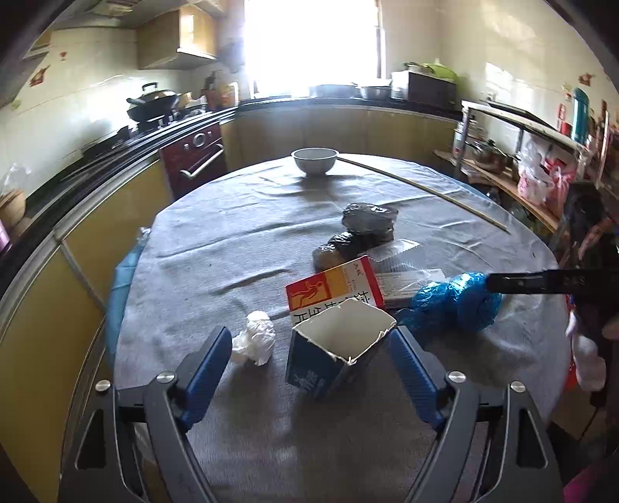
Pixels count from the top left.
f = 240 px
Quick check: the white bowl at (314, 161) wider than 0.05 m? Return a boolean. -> true
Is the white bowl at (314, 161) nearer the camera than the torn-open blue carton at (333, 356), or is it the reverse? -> The torn-open blue carton sits closer.
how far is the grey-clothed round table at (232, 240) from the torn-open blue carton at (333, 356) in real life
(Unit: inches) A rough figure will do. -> 12 in or so.
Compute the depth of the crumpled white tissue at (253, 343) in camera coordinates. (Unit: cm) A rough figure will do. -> Around 20 cm.
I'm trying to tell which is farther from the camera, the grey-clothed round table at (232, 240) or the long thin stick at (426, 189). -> The long thin stick.
